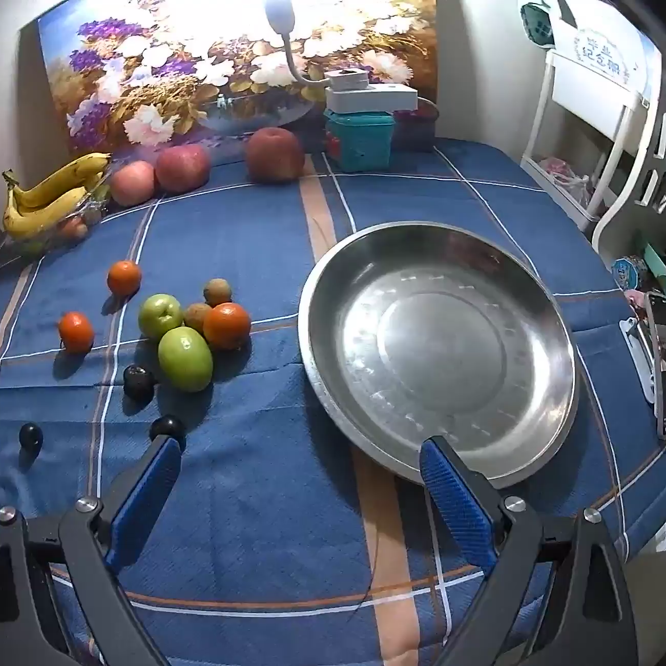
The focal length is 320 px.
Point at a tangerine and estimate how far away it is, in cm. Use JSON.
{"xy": [226, 327], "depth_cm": 22.7}
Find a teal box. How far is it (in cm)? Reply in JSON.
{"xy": [357, 140], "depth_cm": 33.1}
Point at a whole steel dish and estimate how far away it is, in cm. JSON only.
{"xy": [428, 331], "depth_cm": 24.6}
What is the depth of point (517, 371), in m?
0.220
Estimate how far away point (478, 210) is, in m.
0.328
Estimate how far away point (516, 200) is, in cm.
34.7
